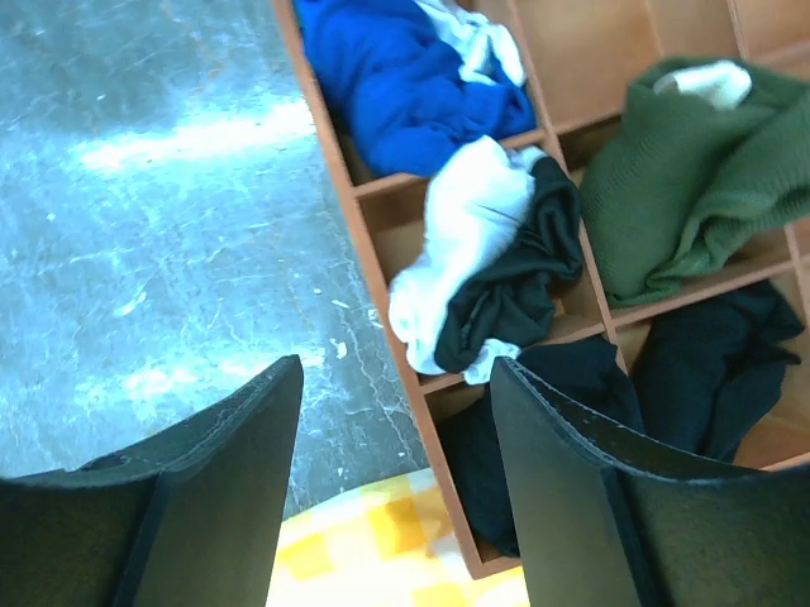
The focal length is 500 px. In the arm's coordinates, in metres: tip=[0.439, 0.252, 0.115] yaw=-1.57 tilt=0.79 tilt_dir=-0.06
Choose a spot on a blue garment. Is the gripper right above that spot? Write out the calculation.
Blue garment: at (386, 72)
Where the gripper would land: (389, 345)
Gap right in the picture ≈ 0.000 m
Gap up in the picture ≈ 0.107 m
Picture right, in the arm's axes = (cos(yaw), sin(yaw)) = (cos(-1.57), sin(-1.57)) = (0.001, -1.000)
Picture up, in the arm's axes = (-sin(yaw), cos(yaw)) = (1.000, 0.001)
Move = gap right * picture right + gap up * picture up = 0.000 * (0.001, -1.000) + 0.107 * (1.000, 0.001) = (0.107, 0.000) m
Goal = tip + move = (0.439, 0.252) + (0.107, 0.000) = (0.546, 0.252) m
Distance to move = sqrt(0.107^2 + 0.000^2) = 0.107 m
Lined up (within 0.02 m)? 0.107 >= 0.02, so no
